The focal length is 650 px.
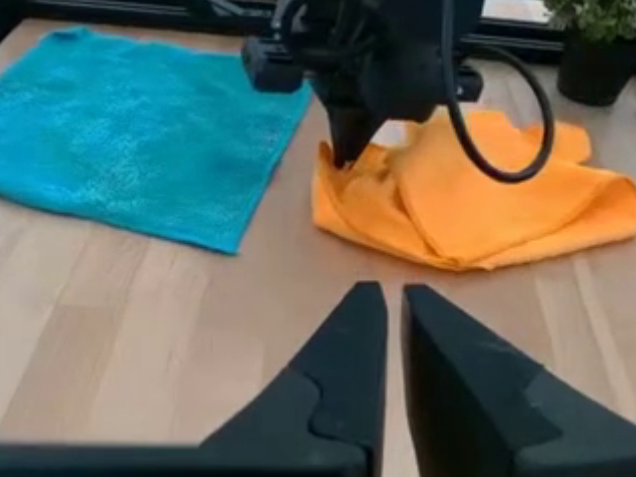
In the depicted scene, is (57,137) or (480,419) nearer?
(480,419)

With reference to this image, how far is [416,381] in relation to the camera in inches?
3.84

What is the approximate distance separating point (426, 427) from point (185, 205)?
437 mm

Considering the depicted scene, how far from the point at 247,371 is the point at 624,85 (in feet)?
1.672

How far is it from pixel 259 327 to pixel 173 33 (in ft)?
1.435

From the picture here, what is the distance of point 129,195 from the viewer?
0.517 meters

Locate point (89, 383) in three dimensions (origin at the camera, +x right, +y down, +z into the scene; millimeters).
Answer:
(-135, 86, 389)

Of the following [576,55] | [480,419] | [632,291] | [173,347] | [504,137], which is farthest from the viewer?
[576,55]

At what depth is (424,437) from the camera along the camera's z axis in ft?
0.312

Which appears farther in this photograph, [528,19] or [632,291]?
[528,19]

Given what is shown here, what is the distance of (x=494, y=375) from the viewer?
2.93 inches

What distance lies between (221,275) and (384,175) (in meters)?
0.154

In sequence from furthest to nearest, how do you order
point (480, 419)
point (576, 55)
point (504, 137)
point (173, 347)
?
point (576, 55), point (504, 137), point (173, 347), point (480, 419)

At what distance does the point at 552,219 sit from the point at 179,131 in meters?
0.327

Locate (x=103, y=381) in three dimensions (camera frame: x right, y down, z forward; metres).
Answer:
(-0.127, 0.085, 0.391)

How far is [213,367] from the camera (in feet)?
1.325

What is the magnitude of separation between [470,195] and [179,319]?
24.2cm

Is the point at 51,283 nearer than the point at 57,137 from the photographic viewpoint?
Yes

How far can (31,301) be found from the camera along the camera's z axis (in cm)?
43.4

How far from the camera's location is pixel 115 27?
0.738 m

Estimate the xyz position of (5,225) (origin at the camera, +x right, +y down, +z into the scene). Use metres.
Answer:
(-0.232, -0.010, 0.487)

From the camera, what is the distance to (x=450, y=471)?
83 millimetres

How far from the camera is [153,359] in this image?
15.99 inches
